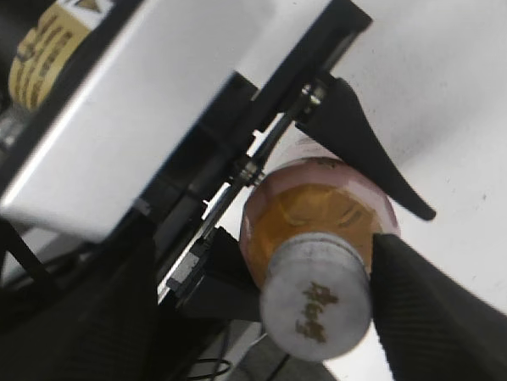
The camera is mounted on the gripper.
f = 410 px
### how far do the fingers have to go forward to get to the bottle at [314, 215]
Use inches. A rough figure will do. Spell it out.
one inch

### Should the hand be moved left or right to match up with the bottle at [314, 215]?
right

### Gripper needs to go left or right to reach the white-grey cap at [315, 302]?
right

